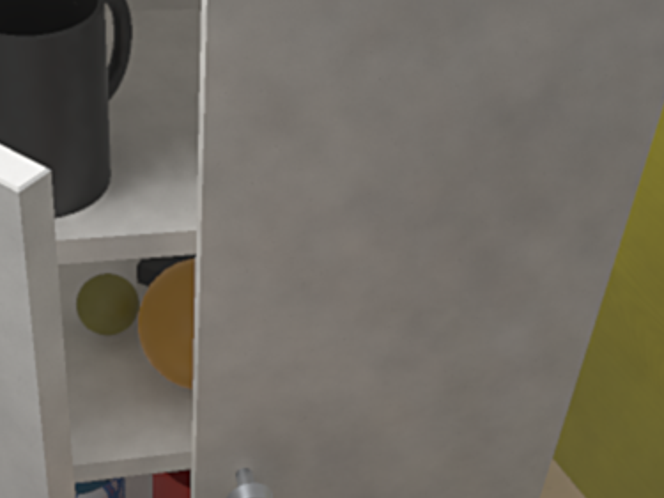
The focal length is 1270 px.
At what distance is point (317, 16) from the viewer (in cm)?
56.0

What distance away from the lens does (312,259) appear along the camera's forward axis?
0.65 meters

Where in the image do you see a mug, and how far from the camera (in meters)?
(41, 75), 0.586 meters

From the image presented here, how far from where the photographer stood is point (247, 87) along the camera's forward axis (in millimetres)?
576

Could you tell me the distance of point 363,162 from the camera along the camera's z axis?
619 mm

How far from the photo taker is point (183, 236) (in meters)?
0.65

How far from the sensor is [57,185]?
24.75 inches

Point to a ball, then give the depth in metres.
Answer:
(107, 303), 0.796 metres

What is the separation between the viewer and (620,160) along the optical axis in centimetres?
65.6

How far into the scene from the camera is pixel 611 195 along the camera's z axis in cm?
67.2
